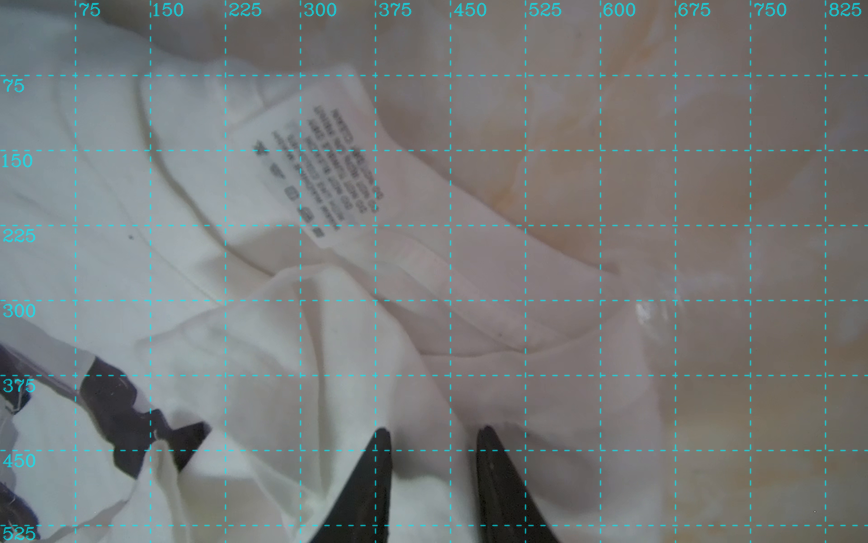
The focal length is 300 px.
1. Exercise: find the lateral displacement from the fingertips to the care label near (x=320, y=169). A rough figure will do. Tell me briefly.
Probably 1 in to the left.
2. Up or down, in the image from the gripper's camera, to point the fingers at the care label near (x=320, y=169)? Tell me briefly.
Move up in the image.
